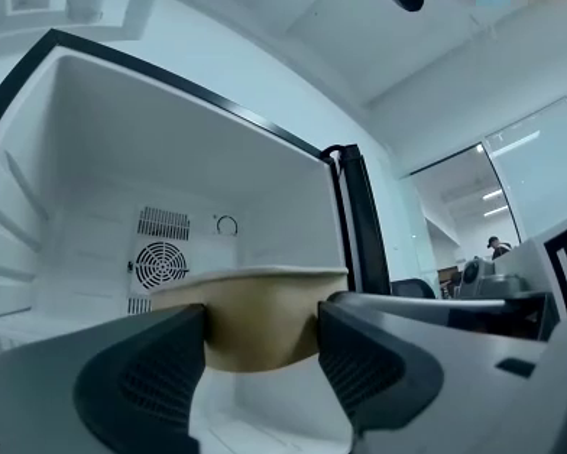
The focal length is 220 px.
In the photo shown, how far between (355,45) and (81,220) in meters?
2.745

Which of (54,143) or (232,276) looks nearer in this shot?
(232,276)

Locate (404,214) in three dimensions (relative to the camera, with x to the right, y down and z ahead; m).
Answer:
(1.088, -0.091, 1.873)

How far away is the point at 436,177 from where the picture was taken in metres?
2.338

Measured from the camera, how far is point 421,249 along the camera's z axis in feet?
6.290

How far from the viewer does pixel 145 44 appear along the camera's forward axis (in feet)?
1.793

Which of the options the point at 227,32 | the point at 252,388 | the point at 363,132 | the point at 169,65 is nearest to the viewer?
the point at 252,388

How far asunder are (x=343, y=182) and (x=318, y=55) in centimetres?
243.5

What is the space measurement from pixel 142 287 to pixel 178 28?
3.614ft

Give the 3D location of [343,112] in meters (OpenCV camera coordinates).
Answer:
(0.522, -0.943, 1.654)

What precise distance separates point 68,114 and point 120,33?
2.470 ft

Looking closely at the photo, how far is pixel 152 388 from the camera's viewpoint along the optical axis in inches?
2.10

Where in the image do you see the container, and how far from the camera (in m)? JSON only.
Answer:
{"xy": [255, 318], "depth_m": 0.088}

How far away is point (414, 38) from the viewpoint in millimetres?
1727

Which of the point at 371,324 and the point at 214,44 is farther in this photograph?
the point at 214,44

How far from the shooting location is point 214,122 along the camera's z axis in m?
0.223

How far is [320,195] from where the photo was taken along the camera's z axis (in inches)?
13.27

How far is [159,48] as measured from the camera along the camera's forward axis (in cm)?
58.8
